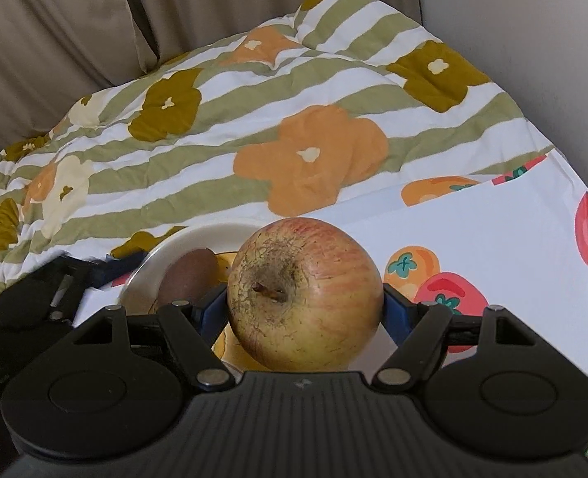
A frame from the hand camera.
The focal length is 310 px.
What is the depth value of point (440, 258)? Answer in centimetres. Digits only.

22.3

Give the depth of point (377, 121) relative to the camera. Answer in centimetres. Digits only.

52.6

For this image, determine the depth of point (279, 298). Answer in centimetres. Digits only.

10.7

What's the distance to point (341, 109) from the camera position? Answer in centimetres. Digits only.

56.0

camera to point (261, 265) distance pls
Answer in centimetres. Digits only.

11.4

